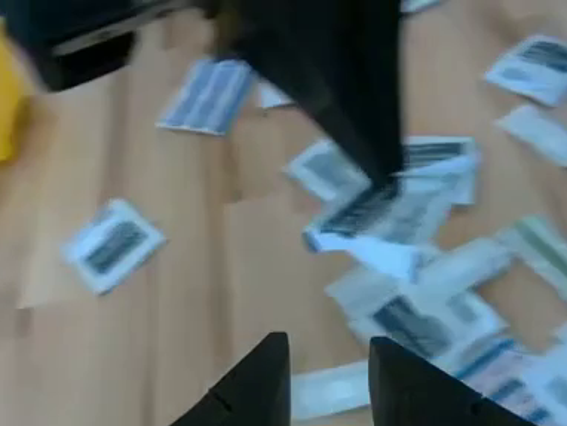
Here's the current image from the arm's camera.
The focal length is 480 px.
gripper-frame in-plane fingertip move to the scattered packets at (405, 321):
right by 4.6 centimetres; down by 4.8 centimetres
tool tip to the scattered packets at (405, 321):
13.5 centimetres
